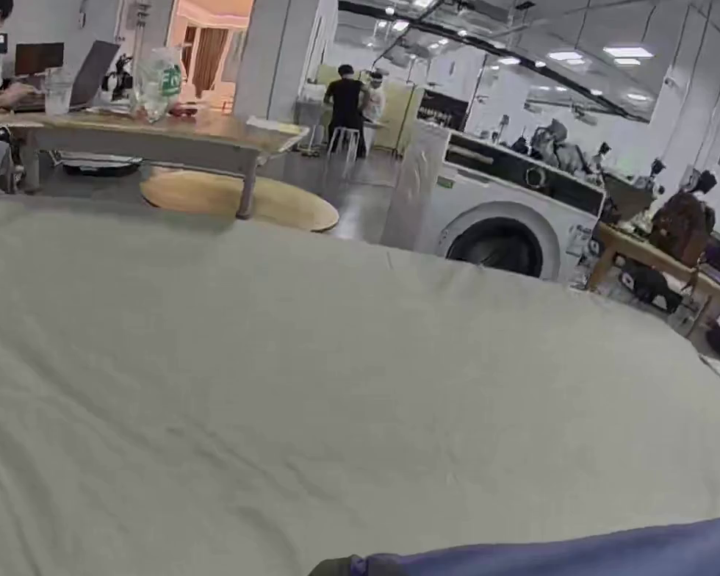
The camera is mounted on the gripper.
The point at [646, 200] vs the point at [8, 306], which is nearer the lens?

point at [8, 306]

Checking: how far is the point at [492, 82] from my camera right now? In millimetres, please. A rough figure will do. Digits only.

6981

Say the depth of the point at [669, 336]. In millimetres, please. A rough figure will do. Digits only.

1009

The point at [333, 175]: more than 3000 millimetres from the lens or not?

Yes

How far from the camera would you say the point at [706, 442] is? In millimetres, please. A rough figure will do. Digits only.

531

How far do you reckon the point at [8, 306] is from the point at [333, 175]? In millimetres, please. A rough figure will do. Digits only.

4567

